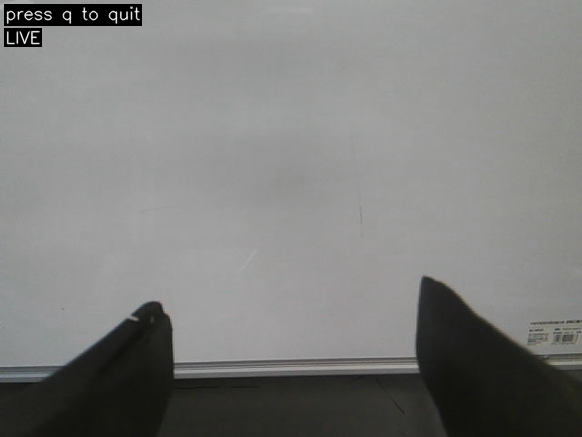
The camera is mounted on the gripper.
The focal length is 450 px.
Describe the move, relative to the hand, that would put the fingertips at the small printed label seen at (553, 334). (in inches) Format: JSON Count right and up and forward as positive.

{"right_in": 9.3, "up_in": -7.0, "forward_in": 9.7}

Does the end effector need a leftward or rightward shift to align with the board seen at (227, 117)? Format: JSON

{"value": "left"}

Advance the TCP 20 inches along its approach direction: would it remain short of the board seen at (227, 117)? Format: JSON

{"value": false}

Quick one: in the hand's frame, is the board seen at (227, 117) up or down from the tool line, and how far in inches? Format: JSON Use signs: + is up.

{"up_in": 0.6}

